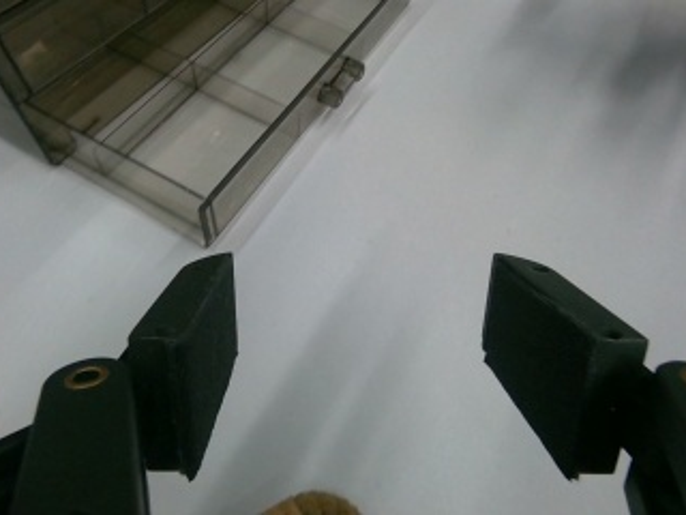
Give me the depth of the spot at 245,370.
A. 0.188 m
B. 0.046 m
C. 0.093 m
A

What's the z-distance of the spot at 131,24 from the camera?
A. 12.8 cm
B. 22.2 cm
B

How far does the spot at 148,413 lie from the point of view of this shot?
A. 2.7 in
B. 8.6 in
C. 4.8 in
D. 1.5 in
A

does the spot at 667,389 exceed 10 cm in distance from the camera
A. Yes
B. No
B

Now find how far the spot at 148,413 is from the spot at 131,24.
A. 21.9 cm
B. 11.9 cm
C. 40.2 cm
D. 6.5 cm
A

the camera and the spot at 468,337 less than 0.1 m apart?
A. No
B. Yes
A

